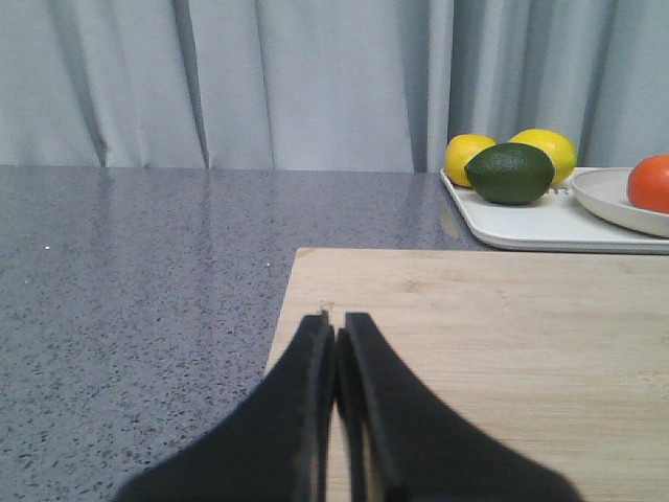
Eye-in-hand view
How far is the point at (x=328, y=384) from me, looking through this camera? In mm, please.

102 millimeters

how far away is the point at (x=303, y=85) from the camera in this shot
In mm, please.

658 millimeters

Give me the depth of the point at (x=286, y=423). In mm, please.

73 millimeters

closer one? the point at (x=638, y=464) / the point at (x=493, y=441)

the point at (x=493, y=441)

Any idea how far the point at (x=475, y=206) is from the point at (x=493, y=441)? In mm, please.

491 millimeters

Now find how far the point at (x=444, y=99) is from the point at (x=286, y=423). In mm, please.

640 millimeters

How far off is the point at (x=475, y=206) from whoever took this picture? In mm, please.

540 millimeters

Please estimate how far the point at (x=328, y=384) lies from the point at (x=638, y=464). In mm, please.

159 millimeters

